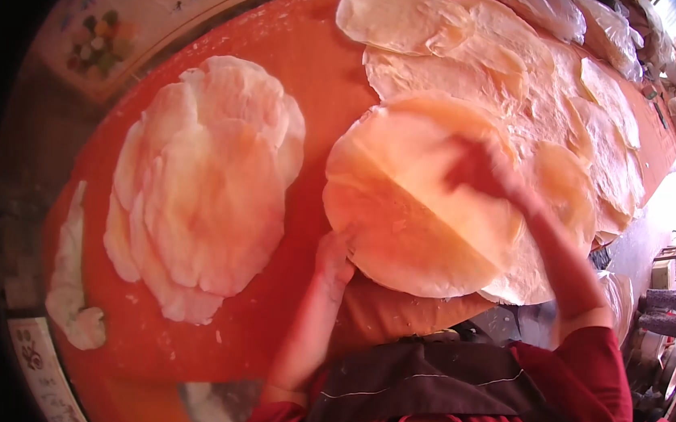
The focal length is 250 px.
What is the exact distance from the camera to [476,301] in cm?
37.4

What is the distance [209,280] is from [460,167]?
0.476m

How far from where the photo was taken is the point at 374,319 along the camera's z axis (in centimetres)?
38.8

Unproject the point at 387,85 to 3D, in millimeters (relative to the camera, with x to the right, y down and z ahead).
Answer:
(94, -257, 454)

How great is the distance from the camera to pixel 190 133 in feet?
1.555

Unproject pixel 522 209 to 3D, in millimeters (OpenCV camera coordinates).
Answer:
(208, -4, 225)

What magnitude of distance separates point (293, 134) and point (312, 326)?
1.081 ft

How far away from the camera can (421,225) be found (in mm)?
380

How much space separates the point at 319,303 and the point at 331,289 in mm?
26

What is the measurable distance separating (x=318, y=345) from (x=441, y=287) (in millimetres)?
203

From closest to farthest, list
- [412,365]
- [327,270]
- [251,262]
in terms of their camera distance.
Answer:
1. [412,365]
2. [327,270]
3. [251,262]

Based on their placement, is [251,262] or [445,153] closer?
[445,153]

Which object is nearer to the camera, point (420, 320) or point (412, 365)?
point (412, 365)

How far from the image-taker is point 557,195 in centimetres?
34.4

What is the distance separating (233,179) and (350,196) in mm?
219

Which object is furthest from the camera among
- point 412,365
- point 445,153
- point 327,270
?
point 327,270

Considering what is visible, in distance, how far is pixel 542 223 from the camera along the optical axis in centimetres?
21.1

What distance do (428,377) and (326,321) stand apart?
17.4cm

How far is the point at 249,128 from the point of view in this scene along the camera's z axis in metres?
0.444

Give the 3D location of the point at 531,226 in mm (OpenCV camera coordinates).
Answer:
(228, 17, 228)

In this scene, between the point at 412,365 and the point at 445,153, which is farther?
the point at 445,153

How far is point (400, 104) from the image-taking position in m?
0.435

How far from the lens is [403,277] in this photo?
0.359 m
